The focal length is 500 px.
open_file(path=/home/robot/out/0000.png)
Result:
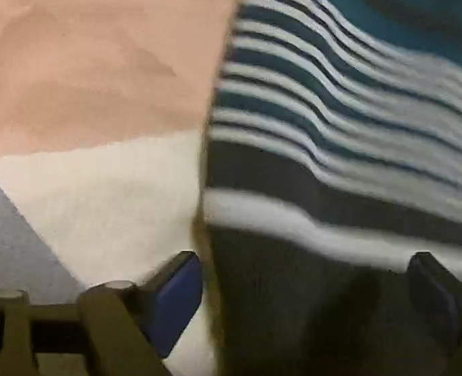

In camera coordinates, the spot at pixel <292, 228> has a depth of 16.7 cm.
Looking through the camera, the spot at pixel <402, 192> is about 18.5 cm away.
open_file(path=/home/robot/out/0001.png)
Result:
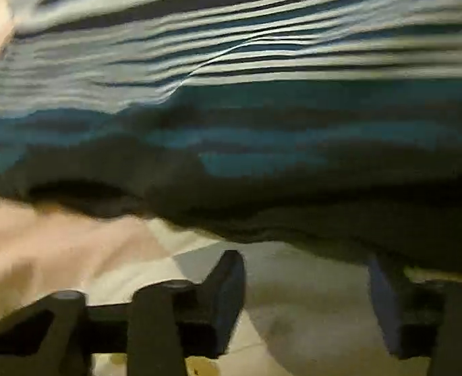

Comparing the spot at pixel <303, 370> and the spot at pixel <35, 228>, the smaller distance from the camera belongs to the spot at pixel <303, 370>.
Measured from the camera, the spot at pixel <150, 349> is 8.1 cm away.
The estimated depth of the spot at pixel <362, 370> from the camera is 15.9 cm.
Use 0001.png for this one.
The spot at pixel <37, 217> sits 29.8 cm from the camera.
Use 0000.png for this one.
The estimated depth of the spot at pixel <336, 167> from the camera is 17.7 cm.
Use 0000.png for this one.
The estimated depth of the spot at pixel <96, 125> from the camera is 16.0 cm.
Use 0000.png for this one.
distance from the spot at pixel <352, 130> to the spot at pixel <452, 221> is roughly 5.7 cm
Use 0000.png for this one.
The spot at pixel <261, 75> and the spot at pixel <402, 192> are 6.9 cm apart.
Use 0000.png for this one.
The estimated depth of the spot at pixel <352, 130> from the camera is 18.2 cm.
